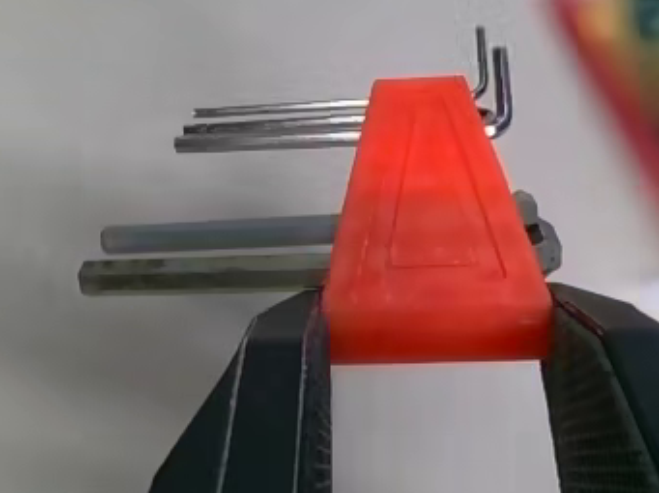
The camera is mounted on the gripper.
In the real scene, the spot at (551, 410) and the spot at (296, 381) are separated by 3 centimeters, point to point.
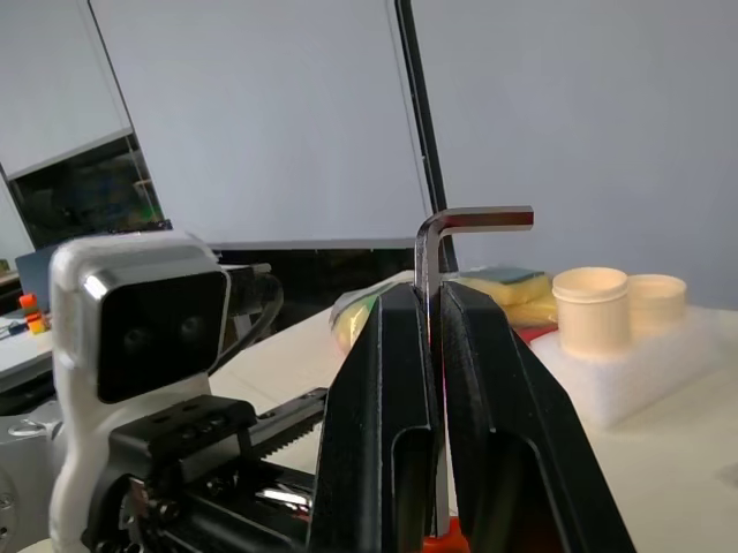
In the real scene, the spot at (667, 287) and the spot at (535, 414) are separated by 40 centimeters, point to point.
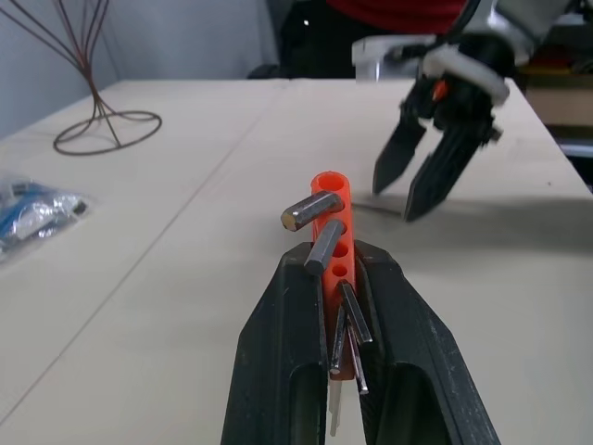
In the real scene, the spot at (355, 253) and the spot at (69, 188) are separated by 43 centimeters, point to point.
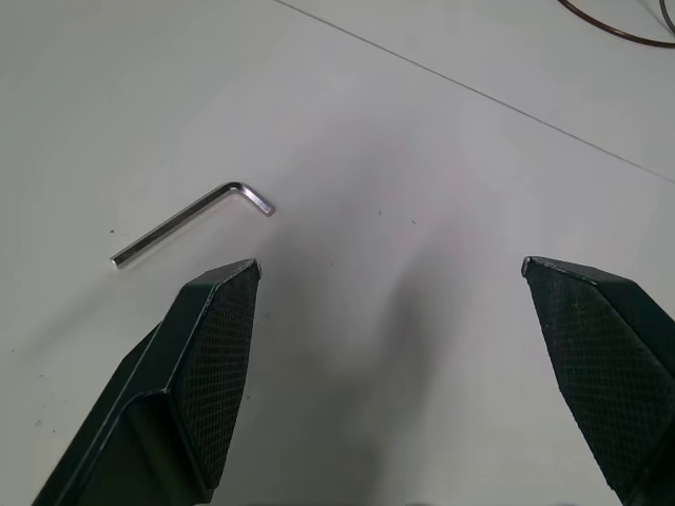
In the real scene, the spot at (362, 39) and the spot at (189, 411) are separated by 28 centimeters, point to point.
